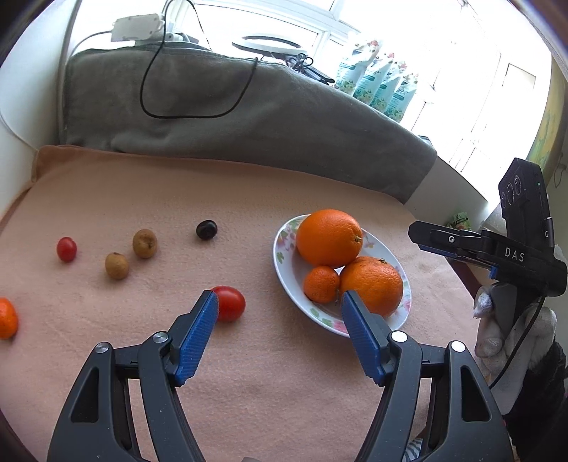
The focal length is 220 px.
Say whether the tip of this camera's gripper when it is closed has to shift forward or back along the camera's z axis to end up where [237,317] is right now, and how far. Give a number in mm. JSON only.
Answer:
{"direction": "forward", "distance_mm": 40}

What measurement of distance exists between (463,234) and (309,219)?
153 mm

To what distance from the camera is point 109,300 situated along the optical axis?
0.143 meters

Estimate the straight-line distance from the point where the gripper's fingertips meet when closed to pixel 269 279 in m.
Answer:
0.097

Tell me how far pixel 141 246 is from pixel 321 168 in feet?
1.143

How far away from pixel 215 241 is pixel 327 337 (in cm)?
15.7

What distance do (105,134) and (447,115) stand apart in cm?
186.4

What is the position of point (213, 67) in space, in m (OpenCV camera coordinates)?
(-0.096, -0.243, 0.235)

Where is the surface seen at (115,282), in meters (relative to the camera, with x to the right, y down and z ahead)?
(-0.154, 0.043, 0.158)

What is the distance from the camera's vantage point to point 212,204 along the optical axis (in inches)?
11.15

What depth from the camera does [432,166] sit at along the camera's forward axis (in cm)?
45.7

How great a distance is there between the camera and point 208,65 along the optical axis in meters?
0.229

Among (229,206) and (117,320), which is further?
(229,206)

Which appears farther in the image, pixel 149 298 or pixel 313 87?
pixel 313 87

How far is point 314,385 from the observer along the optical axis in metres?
0.151

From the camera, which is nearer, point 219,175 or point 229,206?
point 229,206

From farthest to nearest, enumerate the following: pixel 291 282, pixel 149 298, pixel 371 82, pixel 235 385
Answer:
pixel 371 82 → pixel 291 282 → pixel 149 298 → pixel 235 385

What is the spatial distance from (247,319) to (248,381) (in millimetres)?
57

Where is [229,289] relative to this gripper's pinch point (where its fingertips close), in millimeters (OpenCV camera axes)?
(-41, 9, 42)

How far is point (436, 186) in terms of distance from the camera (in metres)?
0.533

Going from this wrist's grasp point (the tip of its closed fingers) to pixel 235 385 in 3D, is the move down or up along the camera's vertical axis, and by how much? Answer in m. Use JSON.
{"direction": "down", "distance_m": 0.077}

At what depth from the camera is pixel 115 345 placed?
0.119 metres

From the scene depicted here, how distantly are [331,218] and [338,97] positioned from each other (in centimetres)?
24.8

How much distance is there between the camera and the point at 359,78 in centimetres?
43.1

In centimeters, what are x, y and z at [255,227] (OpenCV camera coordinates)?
(-3.1, -1.1, 27.8)

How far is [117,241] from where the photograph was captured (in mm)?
188

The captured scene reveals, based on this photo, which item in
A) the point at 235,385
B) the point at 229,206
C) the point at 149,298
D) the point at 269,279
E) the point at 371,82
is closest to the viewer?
the point at 235,385
